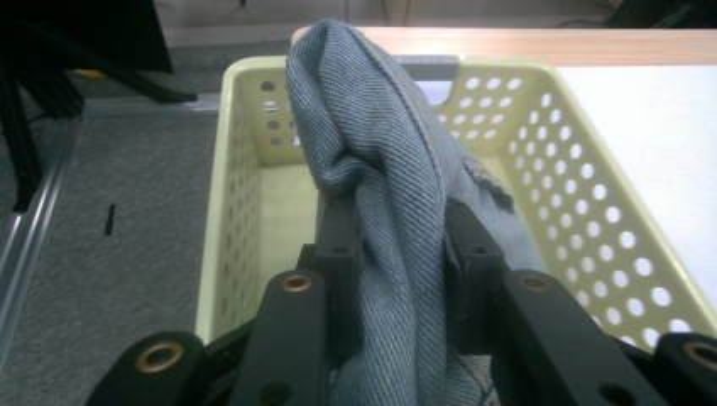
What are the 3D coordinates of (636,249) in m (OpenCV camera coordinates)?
(0.139, 0.023, 0.182)

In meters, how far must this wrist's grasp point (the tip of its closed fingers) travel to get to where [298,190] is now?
0.167

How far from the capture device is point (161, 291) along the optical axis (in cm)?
88.8

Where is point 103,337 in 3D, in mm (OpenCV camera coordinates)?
(-580, 306, 828)

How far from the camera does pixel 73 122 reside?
1.118 meters

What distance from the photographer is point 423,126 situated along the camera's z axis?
9.6 centimetres

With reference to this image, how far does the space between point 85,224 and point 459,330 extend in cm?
115.4

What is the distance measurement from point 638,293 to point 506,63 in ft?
0.507

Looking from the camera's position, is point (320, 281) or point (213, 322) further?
point (213, 322)

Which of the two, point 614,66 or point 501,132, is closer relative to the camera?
point 501,132

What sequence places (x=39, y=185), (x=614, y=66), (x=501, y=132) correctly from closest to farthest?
(x=501, y=132), (x=614, y=66), (x=39, y=185)

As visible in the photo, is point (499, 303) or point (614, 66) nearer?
point (499, 303)

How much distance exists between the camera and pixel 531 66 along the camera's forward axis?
9.47 inches

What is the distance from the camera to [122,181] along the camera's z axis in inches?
40.67

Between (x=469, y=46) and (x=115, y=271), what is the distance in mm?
945

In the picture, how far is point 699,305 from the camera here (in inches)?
6.13

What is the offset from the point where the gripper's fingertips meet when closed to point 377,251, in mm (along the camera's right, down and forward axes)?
(-5, 4, -24)

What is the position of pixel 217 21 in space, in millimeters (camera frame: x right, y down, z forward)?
(-561, -719, 1442)

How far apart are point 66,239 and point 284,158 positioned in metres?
0.967

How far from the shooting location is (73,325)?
83.4 centimetres

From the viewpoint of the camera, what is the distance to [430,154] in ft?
0.301

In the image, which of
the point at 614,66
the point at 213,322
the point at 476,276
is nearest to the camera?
the point at 476,276

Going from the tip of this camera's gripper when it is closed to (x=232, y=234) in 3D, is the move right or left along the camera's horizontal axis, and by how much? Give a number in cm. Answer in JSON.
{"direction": "left", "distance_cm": 7.0}

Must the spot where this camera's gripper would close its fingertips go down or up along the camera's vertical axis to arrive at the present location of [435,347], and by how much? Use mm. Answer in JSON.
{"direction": "down", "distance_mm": 25}

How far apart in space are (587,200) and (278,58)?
0.201 meters

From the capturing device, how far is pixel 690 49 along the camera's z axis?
45.5 cm

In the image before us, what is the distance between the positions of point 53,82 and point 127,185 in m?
0.378
